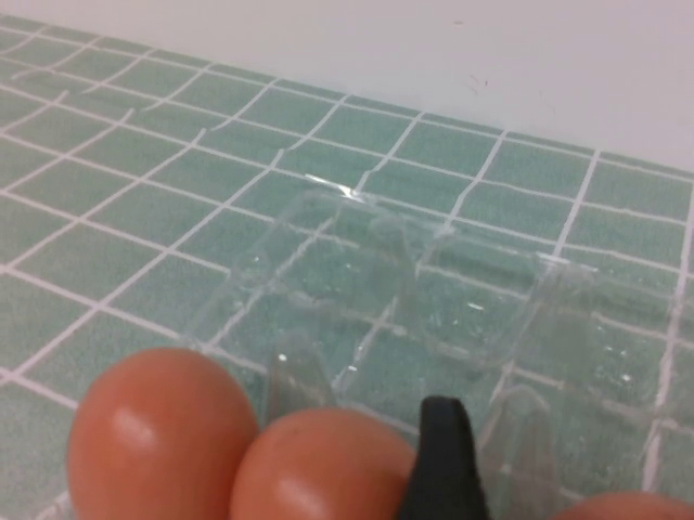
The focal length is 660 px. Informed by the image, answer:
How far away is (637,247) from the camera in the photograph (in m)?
0.299

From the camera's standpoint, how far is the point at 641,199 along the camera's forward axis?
33.0 centimetres

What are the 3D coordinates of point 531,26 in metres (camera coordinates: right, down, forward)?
(0.097, -0.129, 0.344)

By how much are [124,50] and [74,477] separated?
38.6cm

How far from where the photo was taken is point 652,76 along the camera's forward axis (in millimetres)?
331

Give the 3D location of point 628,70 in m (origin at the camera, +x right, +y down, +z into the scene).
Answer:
(0.143, -0.103, 0.335)

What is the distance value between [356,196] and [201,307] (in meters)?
0.105

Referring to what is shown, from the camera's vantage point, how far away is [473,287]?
0.896 feet

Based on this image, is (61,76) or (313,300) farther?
(61,76)

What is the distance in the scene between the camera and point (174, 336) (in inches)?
9.70

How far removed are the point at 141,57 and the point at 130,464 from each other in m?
0.380

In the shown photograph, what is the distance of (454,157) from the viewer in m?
0.359

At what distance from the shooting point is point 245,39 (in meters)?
0.438

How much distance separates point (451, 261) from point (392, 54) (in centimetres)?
16.4

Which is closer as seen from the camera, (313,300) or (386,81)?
(313,300)

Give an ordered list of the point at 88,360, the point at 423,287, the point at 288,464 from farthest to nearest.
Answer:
the point at 423,287, the point at 88,360, the point at 288,464

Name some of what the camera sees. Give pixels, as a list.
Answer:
- egg (629, 507)

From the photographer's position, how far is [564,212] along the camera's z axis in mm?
319
